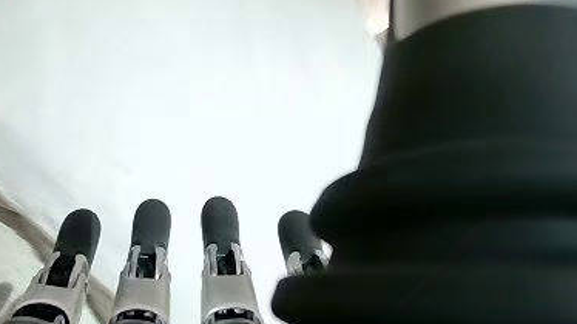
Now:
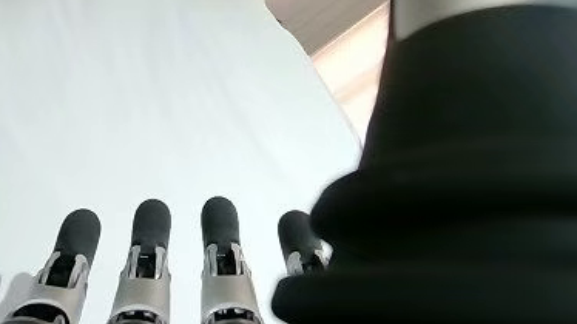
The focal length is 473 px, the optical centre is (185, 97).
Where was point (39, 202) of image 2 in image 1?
[153, 40]
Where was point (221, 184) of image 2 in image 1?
[281, 99]
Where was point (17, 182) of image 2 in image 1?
[142, 24]
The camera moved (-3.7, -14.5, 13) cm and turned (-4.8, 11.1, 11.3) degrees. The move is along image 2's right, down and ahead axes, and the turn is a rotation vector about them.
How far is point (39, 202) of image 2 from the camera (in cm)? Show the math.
Match in image 1: (153, 40)
Lens distortion: small
With the camera's turn undone = (153, 40) rotated by (4.8, -11.1, -11.3) degrees = (43, 14)
Parallax in y = 14 - 202 = -188 px
Pixels from centre = 14 - 97 = -83 px
Depth = (focal length × move down - pixels from centre × move ahead) / parallax = (473 × (-14.5) - (-83) × 13) / (-188) = (-6858.5 - (-1079)) / (-188) = -5779.5 / (-188) = 30.7 cm
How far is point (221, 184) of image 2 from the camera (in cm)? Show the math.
Match in image 1: (281, 99)
Lens distortion: small
With the camera's turn undone = (281, 99) rotated by (4.8, -11.1, -11.3) degrees = (184, 50)
Parallax in y = 50 - 184 = -134 px
Pixels from centre = 50 - 97 = -47 px
Depth = (focal length × move down - pixels from centre × move ahead) / parallax = (473 × (-14.5) - (-47) × 13) / (-134) = (-6858.5 - (-611)) / (-134) = -6247.5 / (-134) = 46.6 cm
